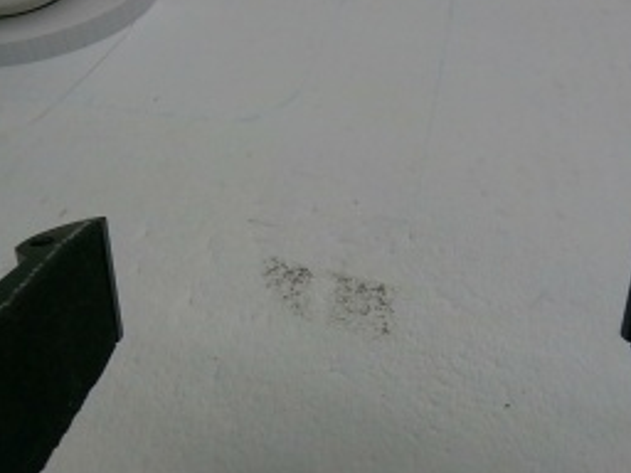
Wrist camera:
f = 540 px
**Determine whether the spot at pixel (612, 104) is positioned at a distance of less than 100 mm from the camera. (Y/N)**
N.

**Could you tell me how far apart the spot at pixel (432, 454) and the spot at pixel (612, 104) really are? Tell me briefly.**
About 199 mm, straight-line.

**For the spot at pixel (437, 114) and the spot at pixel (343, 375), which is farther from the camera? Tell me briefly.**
The more distant is the spot at pixel (437, 114).

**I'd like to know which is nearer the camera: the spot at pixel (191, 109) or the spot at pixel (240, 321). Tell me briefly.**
The spot at pixel (240, 321) is in front.

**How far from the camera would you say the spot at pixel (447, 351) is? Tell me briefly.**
179 mm or so.

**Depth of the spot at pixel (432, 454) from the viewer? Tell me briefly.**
It's roughly 158 mm from the lens.

